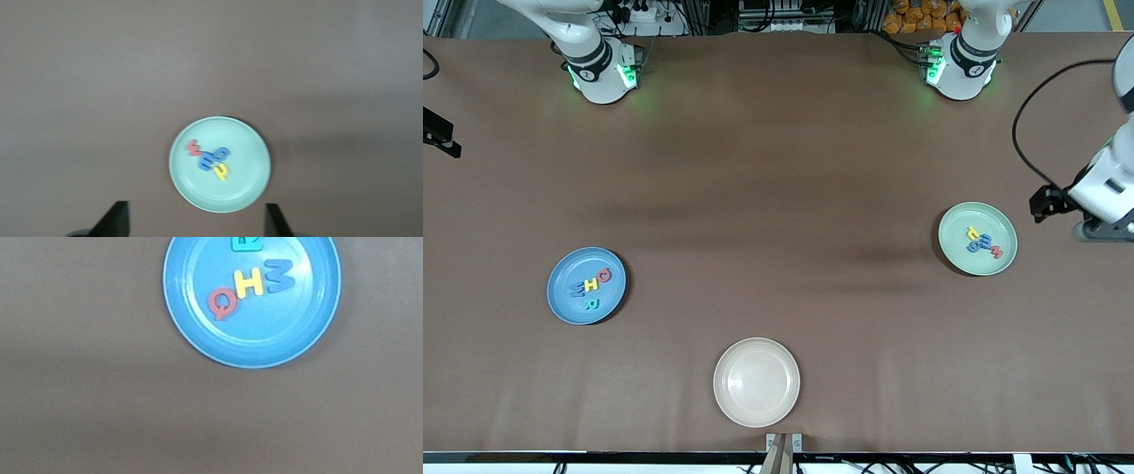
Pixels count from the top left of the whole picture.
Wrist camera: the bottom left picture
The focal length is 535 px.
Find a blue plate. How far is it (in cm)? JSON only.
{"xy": [284, 334], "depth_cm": 61.6}
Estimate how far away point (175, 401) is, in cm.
64.2
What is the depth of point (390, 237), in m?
0.606
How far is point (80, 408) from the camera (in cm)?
64.8
